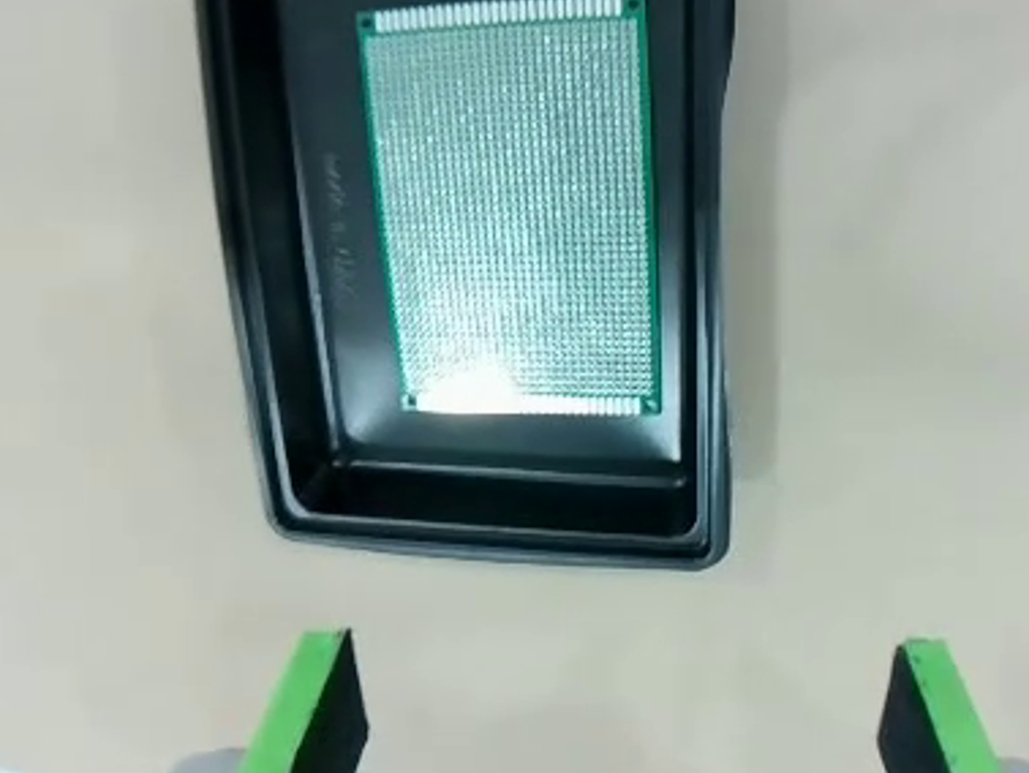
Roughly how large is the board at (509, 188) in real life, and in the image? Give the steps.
True size ~ 12.0 cm
Edges: (501, 0), (520, 413)
Size in the image = sqrt((520 - 501)**2 + (413 - 0)**2) = 413 px
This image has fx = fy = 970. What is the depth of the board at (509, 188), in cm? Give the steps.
Depth = focal length * true size / size in the image = 970 * 12.0 / 413 = 28.2 cm
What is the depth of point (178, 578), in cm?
34.8
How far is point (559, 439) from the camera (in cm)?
29.2
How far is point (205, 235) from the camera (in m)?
0.287
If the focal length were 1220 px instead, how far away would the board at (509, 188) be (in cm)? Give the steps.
Depth = focal length * true size / size in the image = 1220 * 12.0 / 413 = 35.4 cm
